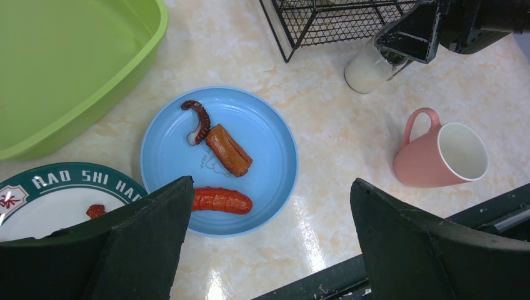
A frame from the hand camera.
How much more forward travel do the fingers need to be level with the blue plate at <262, 119> (millimetres)? Just the number.
Answer:
204
So how far away from us is the sausage at <221, 200> in this picture (millimetres)? Just the number.
Answer:
325
In order to align with the sausage at <221, 200>, should the arm translate left or right?
Answer:
left
how much further forward from the fingertips to the pink mug at <425, 165>
Give it in millimetres. Just the number.
Answer:
139
which way to nudge the arm for the blue plate at <262, 119>, left or right
Answer:
left
